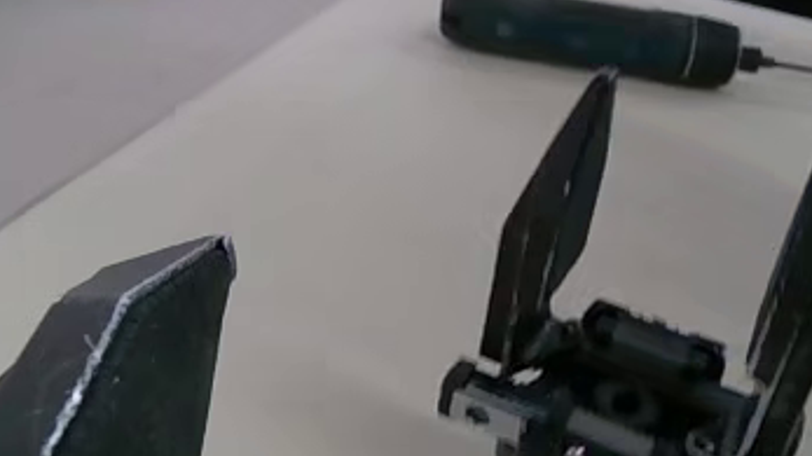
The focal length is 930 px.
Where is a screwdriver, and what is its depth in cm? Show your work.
Position in the image: (499, 19)
Opposite edges: (661, 80), (672, 13)
Size in pixels = √((672 - 661)² + (80 - 13)²) = 68 px
True size ≈ 4.0 cm
Distance = focal length · true size / size in pixels = 930 · 4.0 / 68 = 54.7 cm
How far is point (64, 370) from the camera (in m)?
0.069
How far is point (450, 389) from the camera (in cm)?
21.8
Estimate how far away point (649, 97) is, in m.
0.520
